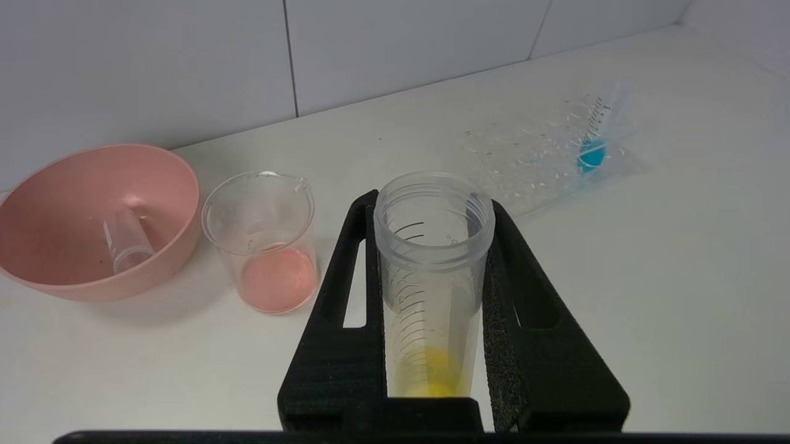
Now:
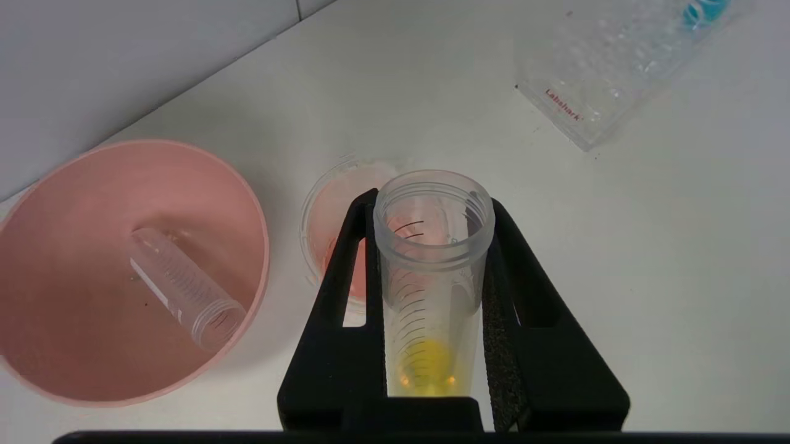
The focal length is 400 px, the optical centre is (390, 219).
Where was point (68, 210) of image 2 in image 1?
[79, 181]
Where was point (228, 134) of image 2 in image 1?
[214, 173]
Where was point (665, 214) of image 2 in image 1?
hidden
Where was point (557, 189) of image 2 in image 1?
hidden
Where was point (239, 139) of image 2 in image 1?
[219, 177]
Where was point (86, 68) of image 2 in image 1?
[135, 107]
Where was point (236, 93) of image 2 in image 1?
[231, 150]
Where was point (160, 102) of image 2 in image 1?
[178, 145]
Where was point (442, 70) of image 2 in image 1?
[384, 163]
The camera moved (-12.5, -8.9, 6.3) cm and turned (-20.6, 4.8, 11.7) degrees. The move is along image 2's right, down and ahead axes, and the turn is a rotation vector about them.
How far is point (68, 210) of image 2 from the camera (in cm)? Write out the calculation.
Match in image 1: (79, 181)
Lens distortion: small
Without the rotation = (79, 181) rotated by (20.6, -4.8, -11.7) degrees = (-24, 98)
Shift in y = 98 - 210 = -112 px
Pixels from centre = 98 - 219 = -121 px
Depth = (focal length * move down - pixels from centre * move ahead) / shift = (400 * (-8.9) - (-121) * 6.3) / (-112) = (-3560 - (-762.3)) / (-112) = -2797.7 / (-112) = 25.0 cm
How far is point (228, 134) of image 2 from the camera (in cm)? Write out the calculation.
Match in image 1: (214, 173)
Lens distortion: small
Without the rotation = (214, 173) rotated by (20.6, -4.8, -11.7) degrees = (129, 57)
Shift in x = 129 - 228 = -99 px
Pixels from centre = 129 - 390 = -261 px
Depth = (focal length * move right - pixels from centre * move ahead) / shift = (400 * (-12.5) - (-261) * 6.3) / (-99) = (-5000 - (-1644.3)) / (-99) = -3355.7 / (-99) = 33.9 cm
